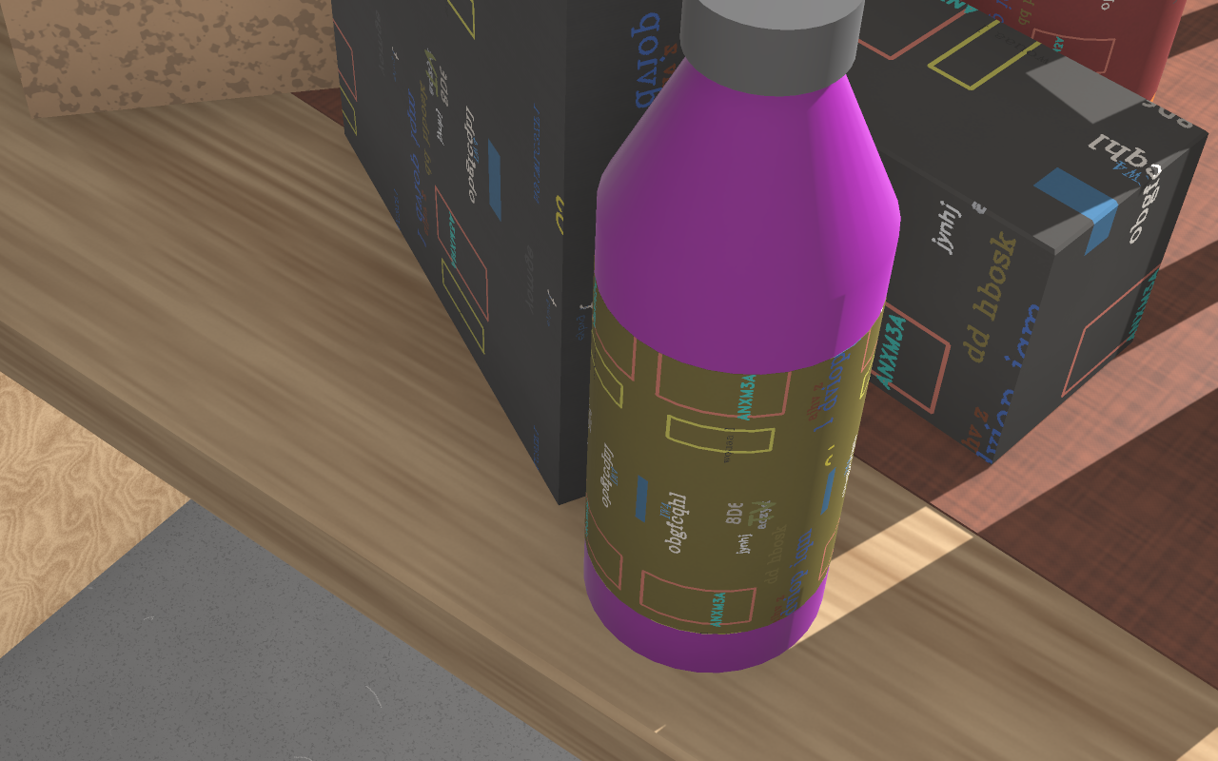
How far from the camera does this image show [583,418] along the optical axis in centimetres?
38.5

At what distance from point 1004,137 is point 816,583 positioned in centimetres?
11.4

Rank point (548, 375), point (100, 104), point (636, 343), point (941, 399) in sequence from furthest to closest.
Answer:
point (100, 104), point (941, 399), point (548, 375), point (636, 343)

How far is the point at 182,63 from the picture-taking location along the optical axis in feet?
1.631

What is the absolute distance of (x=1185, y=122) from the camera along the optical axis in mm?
399

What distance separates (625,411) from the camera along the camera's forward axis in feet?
1.072

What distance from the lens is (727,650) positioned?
14.52 inches

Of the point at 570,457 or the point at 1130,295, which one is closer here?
the point at 570,457

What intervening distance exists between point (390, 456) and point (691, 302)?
0.142 meters

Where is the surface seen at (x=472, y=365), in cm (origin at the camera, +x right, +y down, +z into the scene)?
(-3.5, -0.4, 43.7)

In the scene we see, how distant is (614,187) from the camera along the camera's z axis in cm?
30.5

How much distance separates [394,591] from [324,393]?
0.199 feet

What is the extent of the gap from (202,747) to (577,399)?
92.1 cm

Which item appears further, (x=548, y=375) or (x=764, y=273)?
(x=548, y=375)

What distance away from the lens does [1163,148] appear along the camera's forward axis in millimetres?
392

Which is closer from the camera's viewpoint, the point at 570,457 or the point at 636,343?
the point at 636,343

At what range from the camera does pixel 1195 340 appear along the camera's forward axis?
45.2 centimetres

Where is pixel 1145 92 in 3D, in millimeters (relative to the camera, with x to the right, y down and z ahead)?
(143, -77, 450)

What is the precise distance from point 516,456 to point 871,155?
0.149 m

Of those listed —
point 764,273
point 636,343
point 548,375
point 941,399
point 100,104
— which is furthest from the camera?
point 100,104

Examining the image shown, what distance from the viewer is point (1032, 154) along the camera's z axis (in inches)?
15.32

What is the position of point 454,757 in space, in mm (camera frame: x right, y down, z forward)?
(-112, 272, 1216)

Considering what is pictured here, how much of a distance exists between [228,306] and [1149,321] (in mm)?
248
